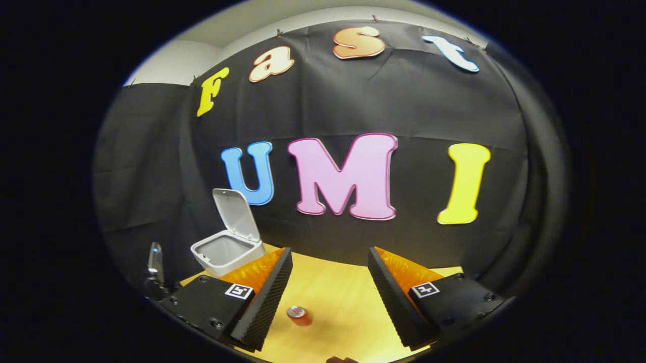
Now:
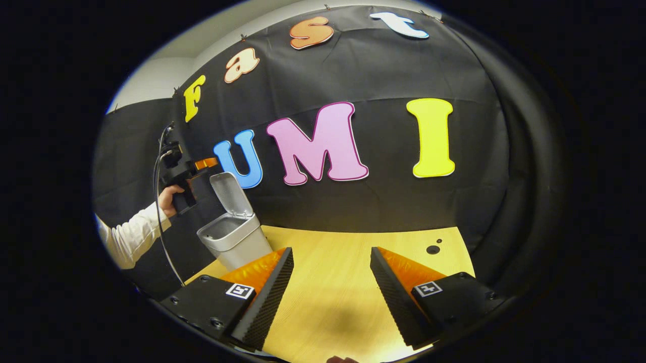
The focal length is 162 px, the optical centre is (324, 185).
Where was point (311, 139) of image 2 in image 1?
[339, 169]
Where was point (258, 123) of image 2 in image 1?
[279, 136]
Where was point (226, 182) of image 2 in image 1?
[233, 200]
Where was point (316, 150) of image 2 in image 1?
[343, 182]
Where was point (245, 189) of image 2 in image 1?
[251, 207]
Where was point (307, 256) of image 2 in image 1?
[310, 283]
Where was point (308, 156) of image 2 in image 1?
[331, 186]
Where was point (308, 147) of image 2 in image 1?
[334, 177]
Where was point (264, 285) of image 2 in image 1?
on the gripper
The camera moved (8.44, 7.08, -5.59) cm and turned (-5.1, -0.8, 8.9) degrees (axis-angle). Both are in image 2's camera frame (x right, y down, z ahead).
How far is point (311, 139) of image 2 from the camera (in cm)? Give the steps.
In image 1: (339, 169)
Lens distortion: too large to triangulate
Estimated depth: about 53.0 cm
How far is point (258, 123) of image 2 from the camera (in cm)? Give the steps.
In image 1: (279, 136)
Lens distortion: too large to triangulate
Estimated depth: about 57.0 cm
